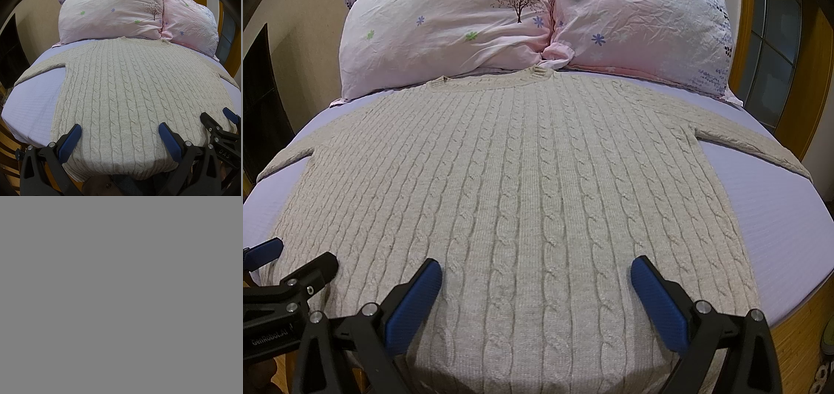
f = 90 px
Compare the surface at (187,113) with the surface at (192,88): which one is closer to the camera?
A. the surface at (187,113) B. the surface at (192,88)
A
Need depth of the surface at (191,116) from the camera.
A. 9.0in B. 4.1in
B
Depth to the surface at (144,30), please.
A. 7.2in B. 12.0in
B
